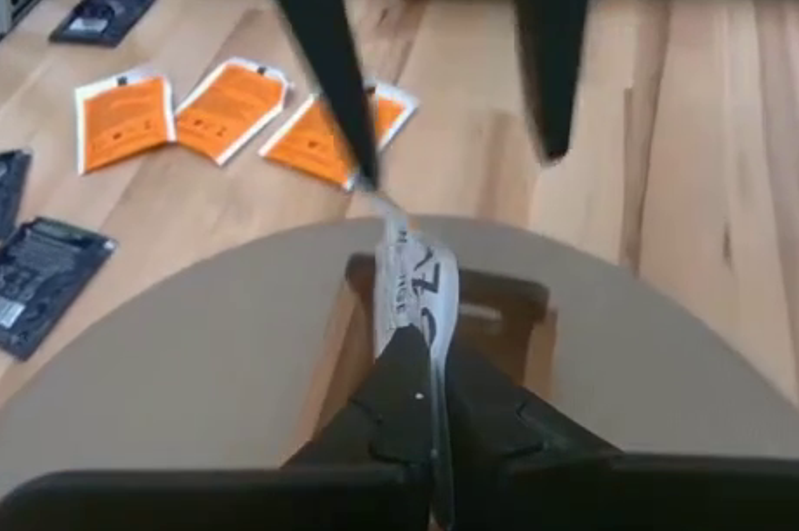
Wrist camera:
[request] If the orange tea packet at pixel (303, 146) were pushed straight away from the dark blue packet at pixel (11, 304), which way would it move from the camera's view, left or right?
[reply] right
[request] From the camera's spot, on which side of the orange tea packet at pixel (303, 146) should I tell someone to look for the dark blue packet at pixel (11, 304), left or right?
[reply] left
